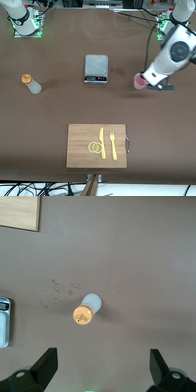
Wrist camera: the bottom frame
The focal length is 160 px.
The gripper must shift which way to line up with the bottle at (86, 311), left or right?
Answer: left
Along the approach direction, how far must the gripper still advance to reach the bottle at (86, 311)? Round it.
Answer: 27 cm
